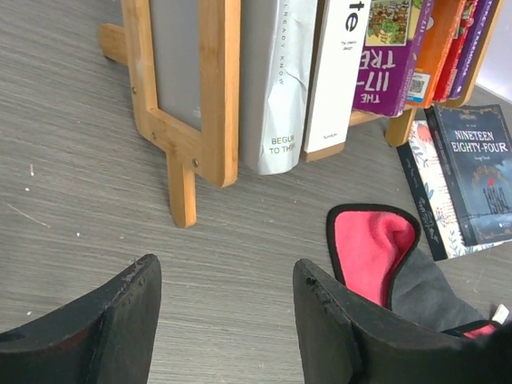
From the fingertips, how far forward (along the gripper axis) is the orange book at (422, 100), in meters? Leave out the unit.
0.256

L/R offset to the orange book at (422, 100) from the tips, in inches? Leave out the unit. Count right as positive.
7.5

